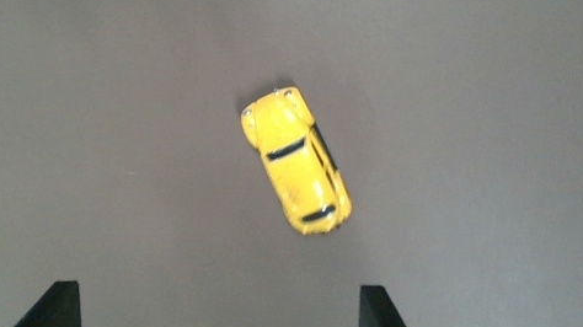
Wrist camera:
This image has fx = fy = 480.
Planning a pinch grasp: is the yellow beetle car narrower than the 1in finger gap? Answer: No
Could you tell me how long the yellow beetle car is in the real world? Answer: 4in
How much distance separates the camera from the yellow beetle car? Answer: 12in
